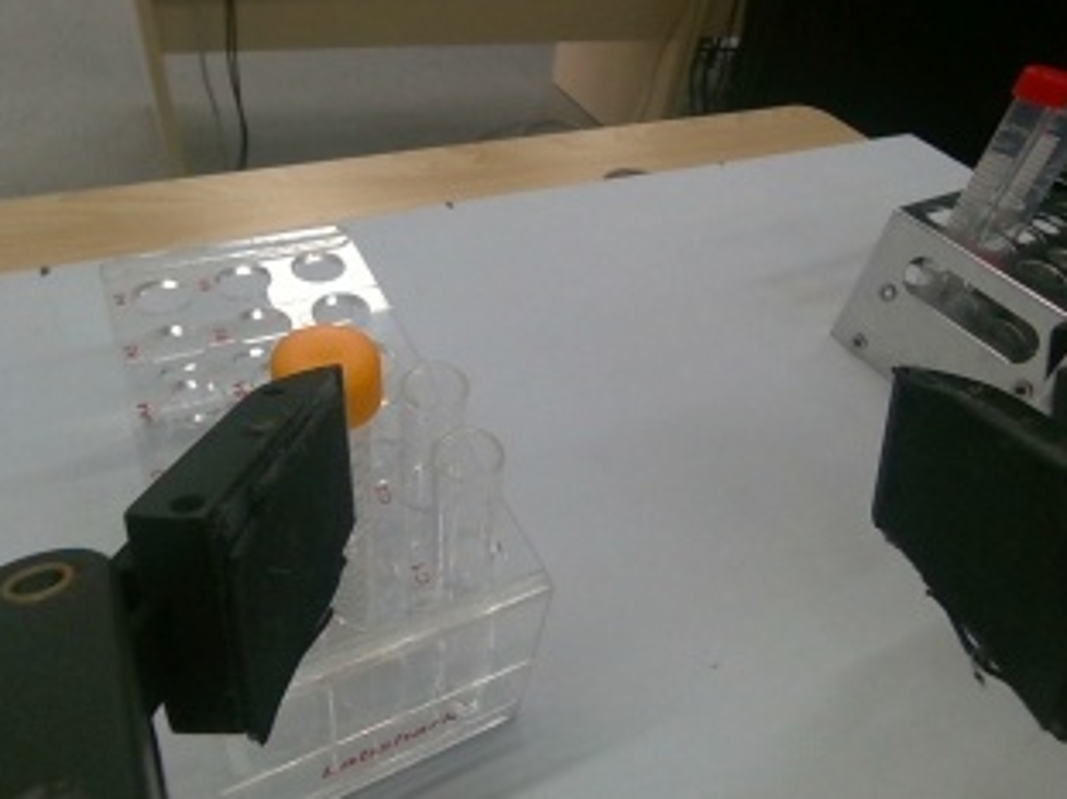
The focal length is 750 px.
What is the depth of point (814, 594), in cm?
26.5
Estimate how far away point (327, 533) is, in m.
0.088
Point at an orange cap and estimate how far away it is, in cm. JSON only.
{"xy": [324, 344], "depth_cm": 14.4}
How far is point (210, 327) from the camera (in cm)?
21.9
